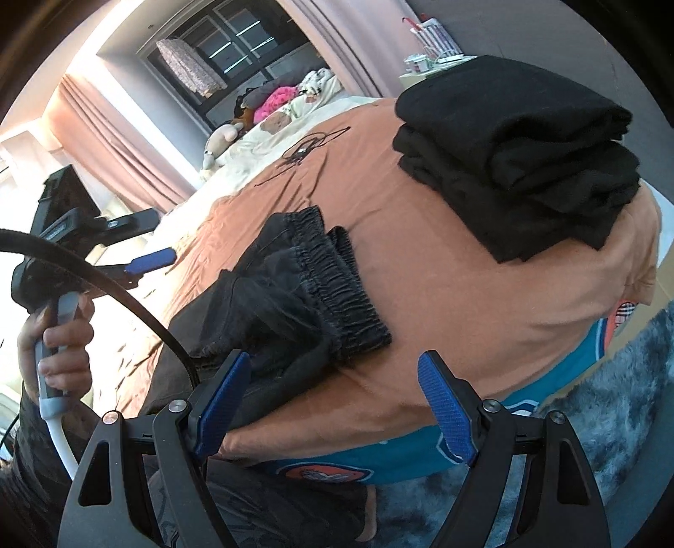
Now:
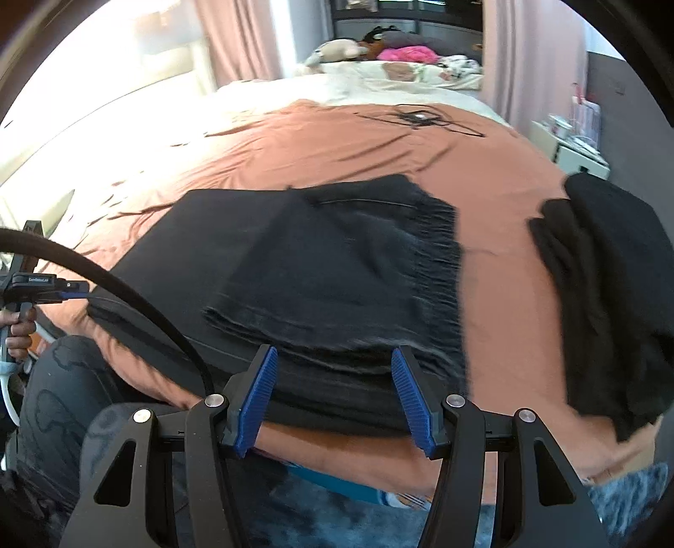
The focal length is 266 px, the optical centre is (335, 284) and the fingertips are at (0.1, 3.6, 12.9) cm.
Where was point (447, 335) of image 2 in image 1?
[339, 287]
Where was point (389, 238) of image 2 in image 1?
[279, 260]
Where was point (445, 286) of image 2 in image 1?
[323, 259]
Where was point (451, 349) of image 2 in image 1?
[347, 296]
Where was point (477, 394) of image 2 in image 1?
[401, 313]
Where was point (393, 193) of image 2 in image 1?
[273, 230]
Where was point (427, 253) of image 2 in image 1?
[305, 249]
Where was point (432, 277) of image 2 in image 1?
[313, 260]
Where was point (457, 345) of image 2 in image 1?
[353, 291]
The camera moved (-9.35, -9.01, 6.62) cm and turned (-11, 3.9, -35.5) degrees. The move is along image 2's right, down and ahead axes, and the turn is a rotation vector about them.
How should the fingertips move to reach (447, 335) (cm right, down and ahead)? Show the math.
Match in image 1: (339, 287)
Lens distortion: too large to triangulate
Depth ≈ 20.5 cm
Right of the camera ≈ 9.4 cm
Down from the camera ≈ 4.2 cm
Offset = (right, down, depth) - fingertips = (9.4, 4.2, 20.5) - (0.1, 3.6, 12.9) = (9.3, 0.6, 7.6) cm
Between the fingers? no
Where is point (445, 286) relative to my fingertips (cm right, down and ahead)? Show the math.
Match in image 1: (323, 259)
Lens distortion: small
With the camera's turn undone = (323, 259) rotated by (11, -3.9, 35.5) degrees = (338, 201)
Parallax in x = 338 - 445 = -107 px
Pixels from centre = 338 - 335 = 3 px
Depth = (focal length * move right - pixels from centre * move ahead) / parallax = (266 * (-9.35) - 3 * 6.62) / (-107) = (-2487.1 - 19.86) / (-107) = -2506.96 / (-107) = 23.4 cm
Right of the camera ≈ 10.3 cm
Down from the camera ≈ 0.2 cm
Offset = (right, down, depth) - fingertips = (10.3, 0.2, 23.4) - (0.1, 3.6, 12.9) = (10.2, -3.4, 10.5) cm
Between the fingers? no
